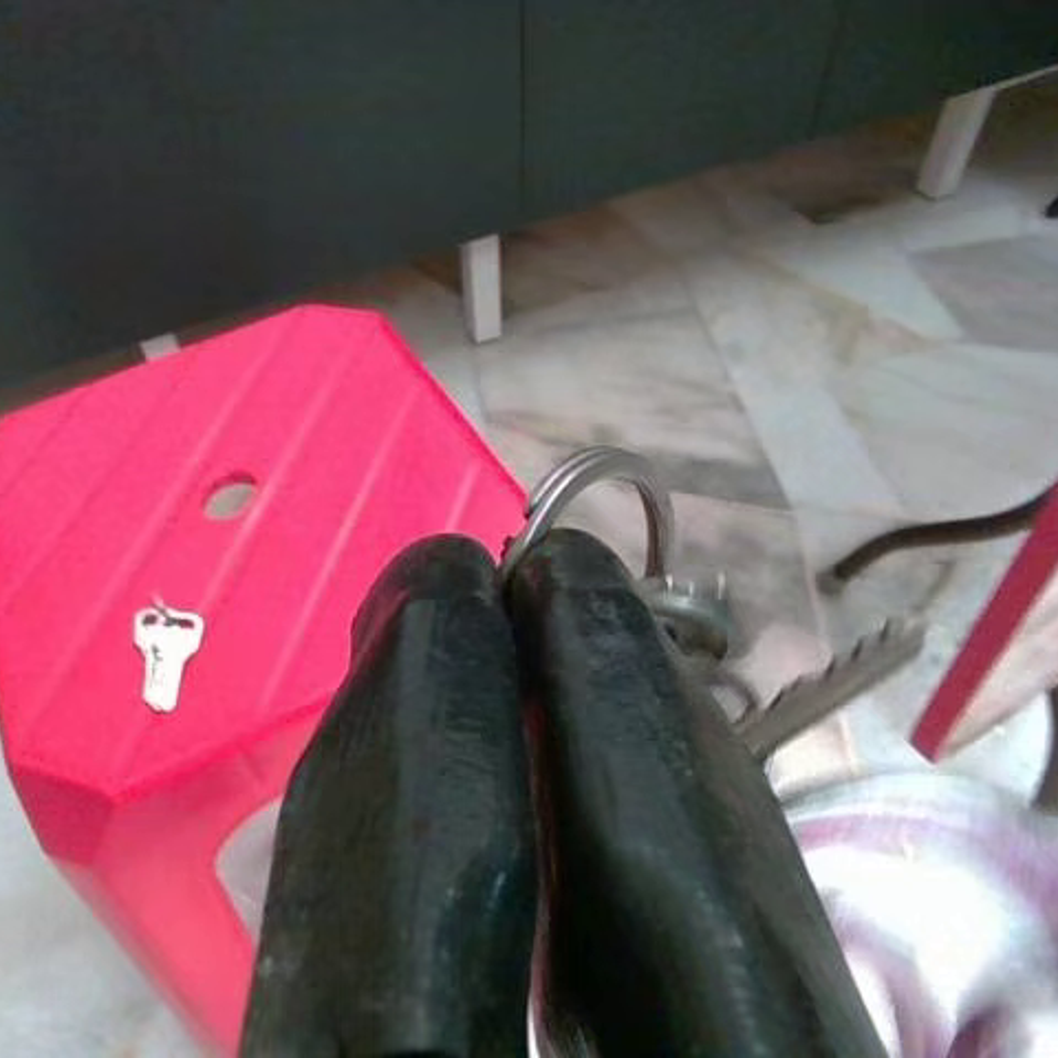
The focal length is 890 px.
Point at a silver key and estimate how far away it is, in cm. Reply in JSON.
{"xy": [168, 633], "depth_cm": 38.4}
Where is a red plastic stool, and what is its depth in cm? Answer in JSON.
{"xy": [309, 408], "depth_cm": 47.5}
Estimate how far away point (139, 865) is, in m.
0.372
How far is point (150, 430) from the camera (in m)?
0.477
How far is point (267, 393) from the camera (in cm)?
48.7
